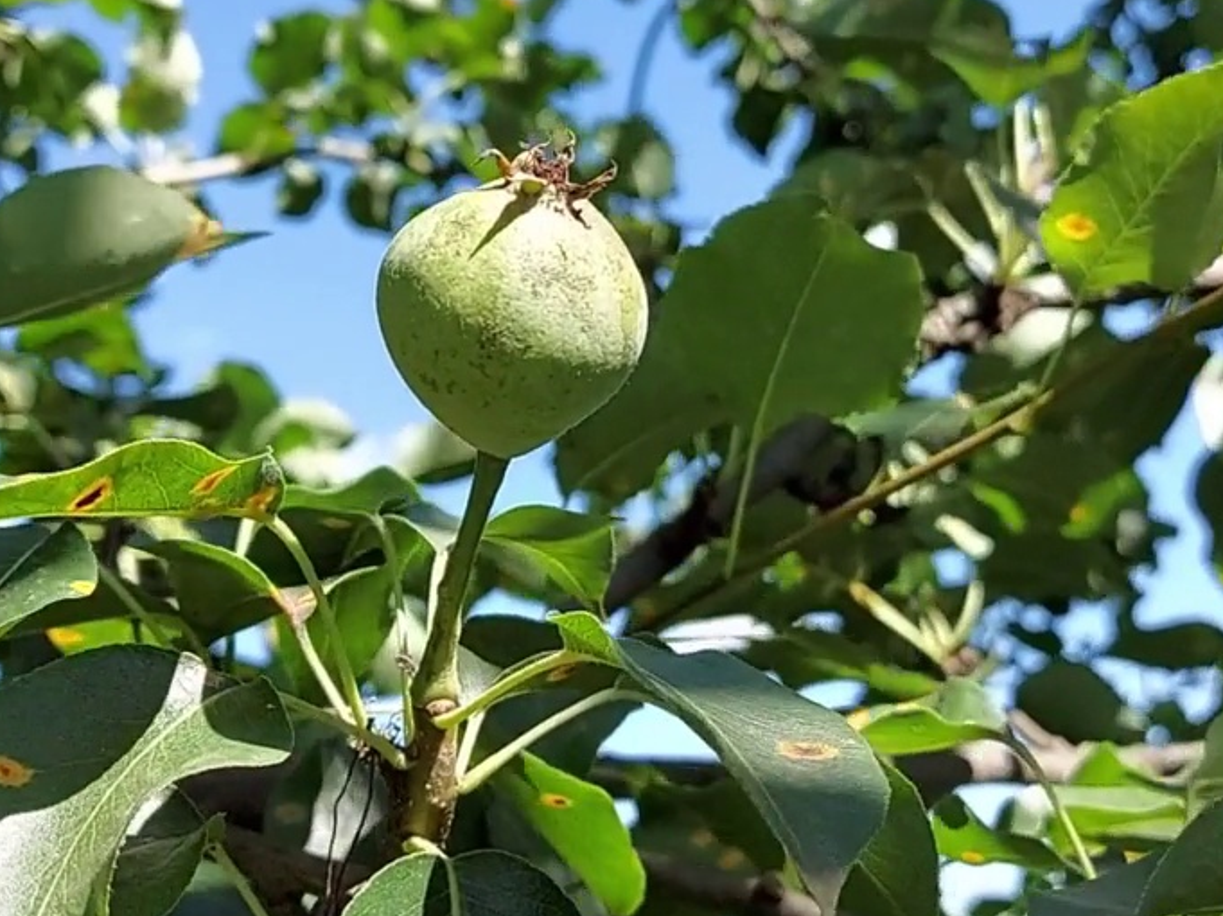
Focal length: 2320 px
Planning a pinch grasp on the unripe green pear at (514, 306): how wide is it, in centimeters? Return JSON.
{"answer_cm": 3.6}
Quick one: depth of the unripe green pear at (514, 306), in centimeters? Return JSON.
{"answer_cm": 30.0}
